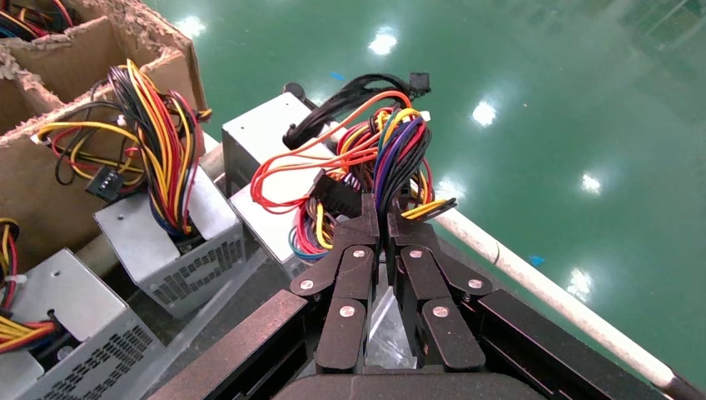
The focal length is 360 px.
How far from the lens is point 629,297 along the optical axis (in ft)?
5.56

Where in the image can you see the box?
(260, 218)

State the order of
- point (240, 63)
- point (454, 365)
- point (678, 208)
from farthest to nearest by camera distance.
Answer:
point (678, 208)
point (240, 63)
point (454, 365)

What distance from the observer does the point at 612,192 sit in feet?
6.74

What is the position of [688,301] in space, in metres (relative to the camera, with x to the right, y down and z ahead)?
(1.648, 0.482, 1.784)

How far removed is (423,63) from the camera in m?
2.16

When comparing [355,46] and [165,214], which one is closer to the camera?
[165,214]

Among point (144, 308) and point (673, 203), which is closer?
point (144, 308)

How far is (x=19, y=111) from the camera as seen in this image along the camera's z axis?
1.034ft

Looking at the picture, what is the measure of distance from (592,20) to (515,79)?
1.65 m

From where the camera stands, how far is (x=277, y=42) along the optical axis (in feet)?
6.16

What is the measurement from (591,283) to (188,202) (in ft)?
6.21

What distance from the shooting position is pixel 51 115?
0.26 metres

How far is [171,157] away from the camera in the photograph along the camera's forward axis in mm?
278

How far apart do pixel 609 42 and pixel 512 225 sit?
2.50 m

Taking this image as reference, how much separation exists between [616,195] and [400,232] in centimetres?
241.9

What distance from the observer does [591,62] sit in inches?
110.89

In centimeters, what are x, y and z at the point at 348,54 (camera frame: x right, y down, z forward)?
(-4.0, -82.4, 200.0)
